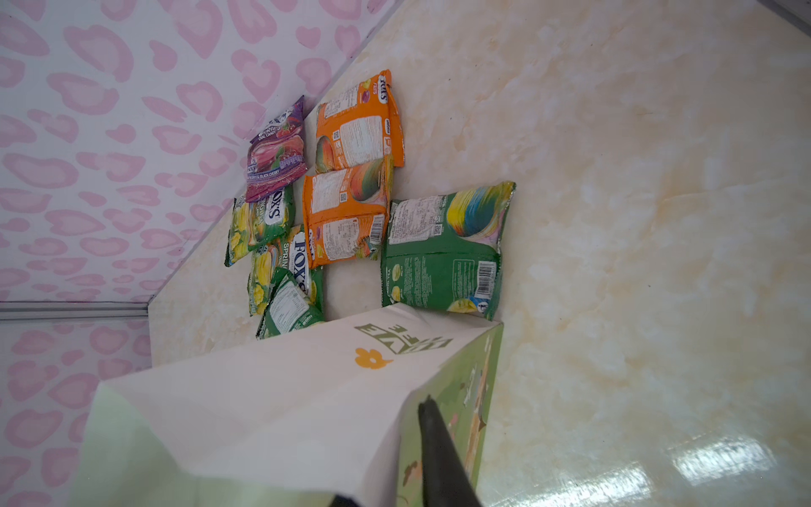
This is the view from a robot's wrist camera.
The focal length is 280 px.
By how much should the gripper move forward to bring its tips level with the dark green packet @ (440, 266), in cm? A rough figure will do. Return JSON.
=> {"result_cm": 19}
Should you shift left or right to be lined up with the dark green packet @ (440, 266)? Return JSON.
=> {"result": "right"}
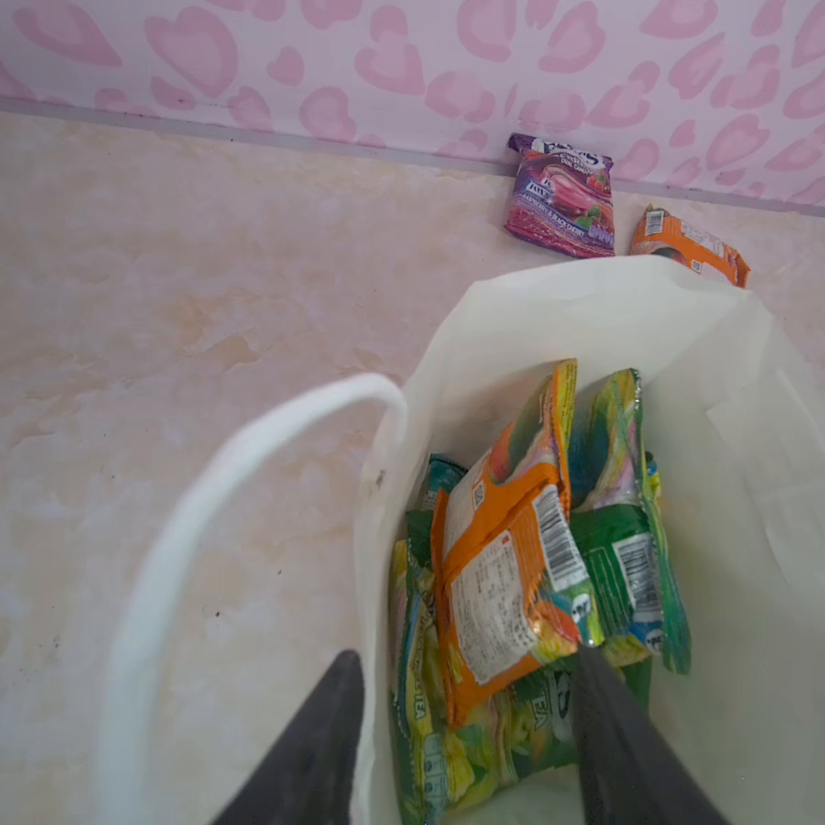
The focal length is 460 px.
By how much should the gripper move forward to bring its tips level with the green packet @ (449, 777), in cm? A rough figure will do. Return JSON.
=> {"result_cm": 7}
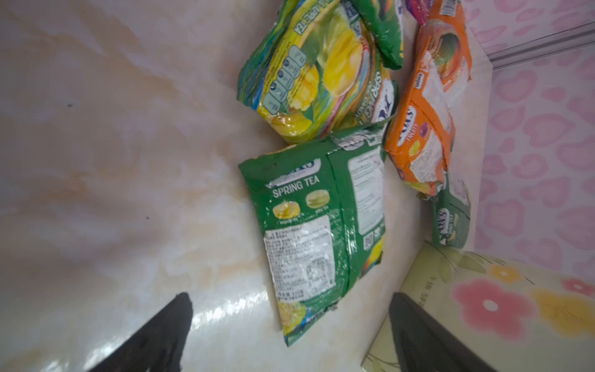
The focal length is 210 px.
By how much should the gripper move forward to bring its tips level with the green packet @ (317, 183), in cm? A rough figure will do. Return JSON.
=> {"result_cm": 7}
